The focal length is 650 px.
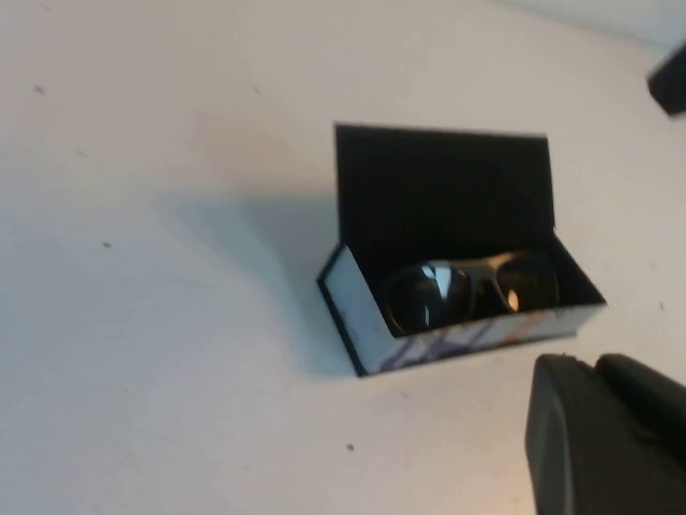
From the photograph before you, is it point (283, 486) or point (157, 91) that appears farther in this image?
point (157, 91)

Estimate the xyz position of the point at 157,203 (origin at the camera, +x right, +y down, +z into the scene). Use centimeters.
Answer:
(-9.6, -3.3, 34.3)

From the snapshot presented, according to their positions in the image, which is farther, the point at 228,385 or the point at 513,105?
the point at 513,105

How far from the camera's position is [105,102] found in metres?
0.372

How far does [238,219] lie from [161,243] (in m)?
0.046

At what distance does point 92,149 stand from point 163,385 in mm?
142

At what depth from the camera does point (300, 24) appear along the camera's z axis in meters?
0.510

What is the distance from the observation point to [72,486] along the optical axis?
0.248 metres

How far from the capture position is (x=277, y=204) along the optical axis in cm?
37.2

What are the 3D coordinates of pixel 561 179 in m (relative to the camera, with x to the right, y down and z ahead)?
(0.172, -0.067, 0.503)

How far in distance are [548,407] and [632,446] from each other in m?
0.022

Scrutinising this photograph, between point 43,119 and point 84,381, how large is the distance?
15.5cm

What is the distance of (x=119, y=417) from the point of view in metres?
0.270

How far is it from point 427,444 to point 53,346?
0.558ft

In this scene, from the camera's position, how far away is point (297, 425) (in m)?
0.286

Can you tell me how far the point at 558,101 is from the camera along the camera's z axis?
1.918 ft

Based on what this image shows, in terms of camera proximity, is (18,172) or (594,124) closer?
(18,172)

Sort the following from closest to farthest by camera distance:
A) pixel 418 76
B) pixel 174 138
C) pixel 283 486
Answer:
pixel 283 486, pixel 174 138, pixel 418 76

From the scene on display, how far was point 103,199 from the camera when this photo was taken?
1.089 ft

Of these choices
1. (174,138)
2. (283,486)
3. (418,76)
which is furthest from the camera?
(418,76)

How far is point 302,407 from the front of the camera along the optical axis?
0.960ft

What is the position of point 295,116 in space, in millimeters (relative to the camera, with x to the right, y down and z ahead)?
(-29, -99, 428)

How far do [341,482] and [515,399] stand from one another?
108mm
